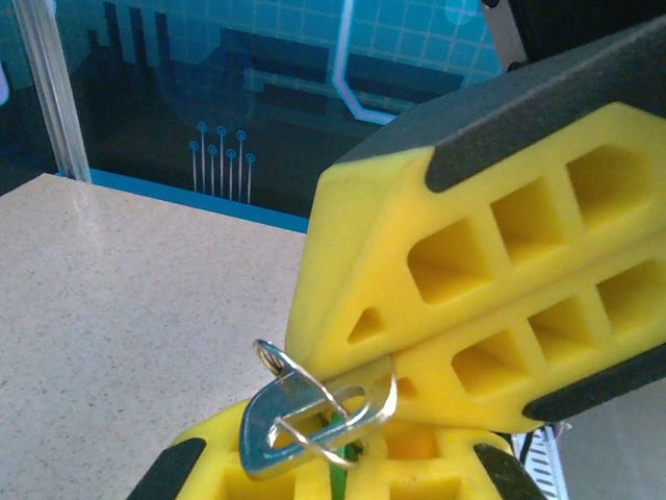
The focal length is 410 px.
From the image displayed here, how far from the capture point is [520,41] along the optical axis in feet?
0.312

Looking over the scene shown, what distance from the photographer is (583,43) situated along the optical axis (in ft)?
0.264

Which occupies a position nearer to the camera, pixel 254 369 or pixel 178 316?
pixel 254 369

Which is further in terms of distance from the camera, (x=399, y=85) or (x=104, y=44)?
(x=104, y=44)

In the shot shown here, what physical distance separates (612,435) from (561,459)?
88 mm

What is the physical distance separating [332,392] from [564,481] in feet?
1.593

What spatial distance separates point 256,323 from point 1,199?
51.1cm

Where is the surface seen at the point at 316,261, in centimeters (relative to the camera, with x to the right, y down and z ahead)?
(-0.3, 0.2, 6.8)

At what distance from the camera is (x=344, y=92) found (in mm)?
636

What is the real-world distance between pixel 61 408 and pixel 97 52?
0.578 m

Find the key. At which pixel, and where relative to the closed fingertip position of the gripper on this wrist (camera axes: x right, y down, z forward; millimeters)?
(273, 431), offset (-11, -5, -29)

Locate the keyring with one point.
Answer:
(390, 399)

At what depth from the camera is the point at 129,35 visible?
652 millimetres

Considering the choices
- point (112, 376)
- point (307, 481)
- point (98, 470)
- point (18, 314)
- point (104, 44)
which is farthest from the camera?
point (104, 44)

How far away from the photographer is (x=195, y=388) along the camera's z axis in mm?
450

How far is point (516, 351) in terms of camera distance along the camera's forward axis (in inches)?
2.44

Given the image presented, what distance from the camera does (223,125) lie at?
709 millimetres

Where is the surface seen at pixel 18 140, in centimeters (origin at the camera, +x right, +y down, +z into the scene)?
(-54.2, -18.8, 69.0)

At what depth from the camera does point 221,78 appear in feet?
2.175
